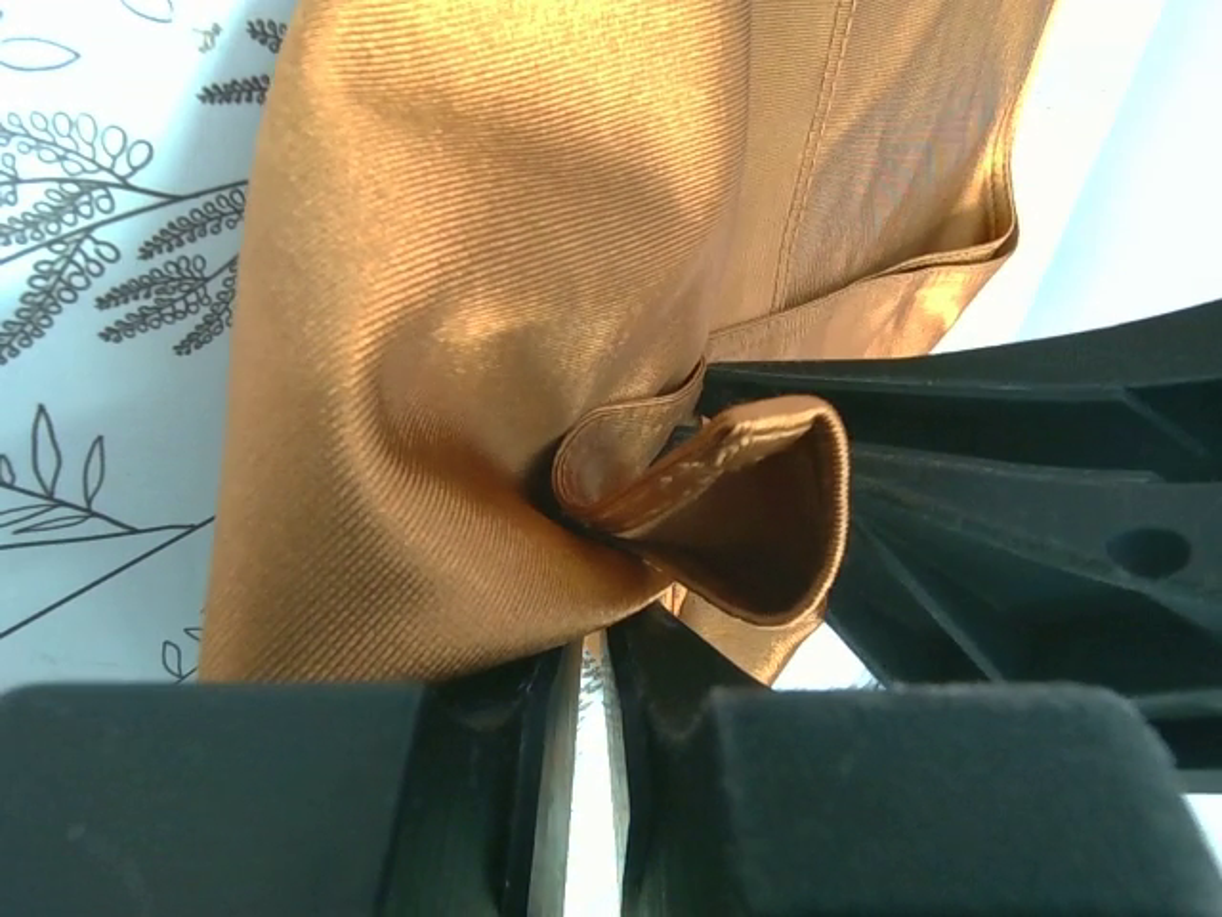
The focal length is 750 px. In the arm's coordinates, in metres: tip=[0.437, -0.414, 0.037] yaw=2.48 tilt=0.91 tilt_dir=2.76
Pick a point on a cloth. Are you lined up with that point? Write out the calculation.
Cloth: at (527, 209)
Spot straight below the gripper: (551, 534)
Error right in the picture: about -0.015 m
Error up in the picture: about 0.073 m
Picture right, in the arm's axes = (cos(yaw), sin(yaw)) = (cos(2.48), sin(2.48)) = (-0.789, 0.614)
Picture up, in the arm's axes = (-sin(yaw), cos(yaw)) = (-0.614, -0.789)
Move = error right * picture right + error up * picture up = -0.015 * (-0.789, 0.614) + 0.073 * (-0.614, -0.789) = (-0.033, -0.067) m
Target = tip + move = (0.437, -0.414) + (-0.033, -0.067) = (0.404, -0.481) m
Distance to move = sqrt((-0.033)^2 + (-0.067)^2) = 0.075 m
Lined up (within 0.02 m)? 0.075 >= 0.02, so no
